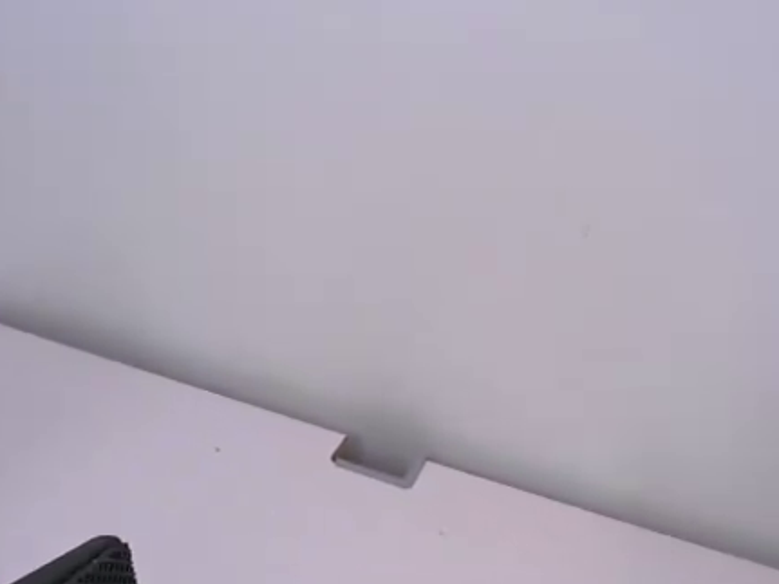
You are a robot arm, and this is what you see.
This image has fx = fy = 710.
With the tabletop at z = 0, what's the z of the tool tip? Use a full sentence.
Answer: The tool tip's height over the tabletop is 29.9cm.
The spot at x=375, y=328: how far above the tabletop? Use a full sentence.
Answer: Measured up from the tabletop, the spot at x=375, y=328 is at 8.9cm.
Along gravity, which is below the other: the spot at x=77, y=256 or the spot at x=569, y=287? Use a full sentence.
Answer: The one that's lower is the spot at x=77, y=256.
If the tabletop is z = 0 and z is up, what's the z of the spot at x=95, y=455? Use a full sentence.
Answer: Relative to the tabletop, the height of the spot at x=95, y=455 is 0.0cm.
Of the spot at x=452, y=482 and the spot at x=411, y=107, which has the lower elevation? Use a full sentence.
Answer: The one that's lower is the spot at x=452, y=482.
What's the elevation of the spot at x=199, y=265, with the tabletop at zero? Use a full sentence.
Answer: Relative to the tabletop, the height of the spot at x=199, y=265 is 10.2cm.
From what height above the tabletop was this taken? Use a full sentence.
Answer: The camera is 38.0cm above the tabletop.
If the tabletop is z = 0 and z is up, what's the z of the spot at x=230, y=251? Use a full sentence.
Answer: Measured up from the tabletop, the spot at x=230, y=251 is at 12.2cm.
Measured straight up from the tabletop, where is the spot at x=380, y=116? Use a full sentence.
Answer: Measured up from the tabletop, the spot at x=380, y=116 is at 24.5cm.
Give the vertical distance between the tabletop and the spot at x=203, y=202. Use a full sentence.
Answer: Measured up from the tabletop, the spot at x=203, y=202 is at 15.7cm.
